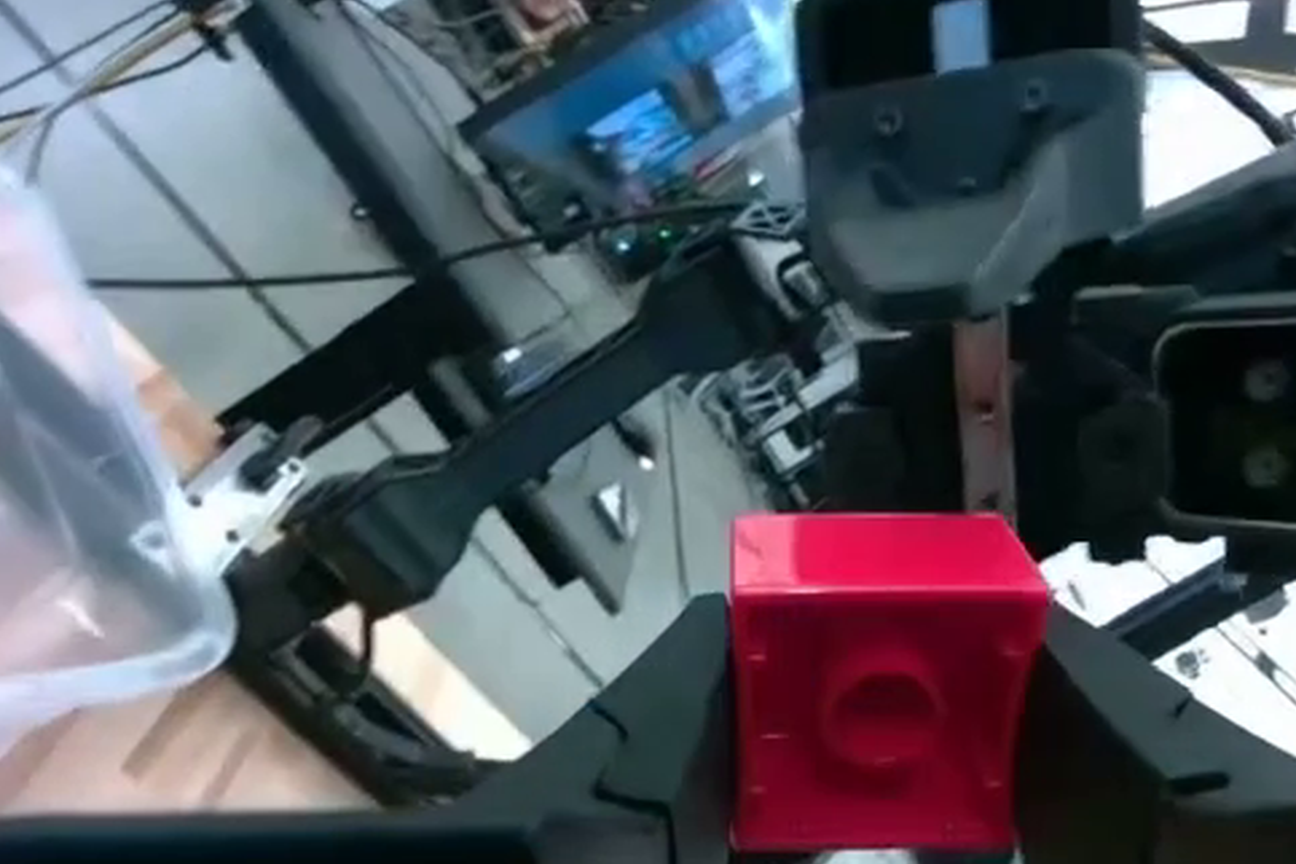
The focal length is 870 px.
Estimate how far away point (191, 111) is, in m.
2.42
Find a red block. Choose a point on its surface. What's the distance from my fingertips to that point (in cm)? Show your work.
Where the fingertips would meet: at (855, 627), depth ≈ 11.0 cm
Red block: at (886, 685), depth ≈ 9.0 cm
Ahead = object depth − fingertip depth = 9.0 − 11.0 = -2.0 cm
Right of the fingertips ≈ 0.1 cm
Down from the fingertips ≈ 0.3 cm
Distance = √(ahead² + right² + down²) = √((-2.0)² + 0.1² + 0.3²) = 2.0 cm
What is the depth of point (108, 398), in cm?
35.9
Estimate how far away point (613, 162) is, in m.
1.02
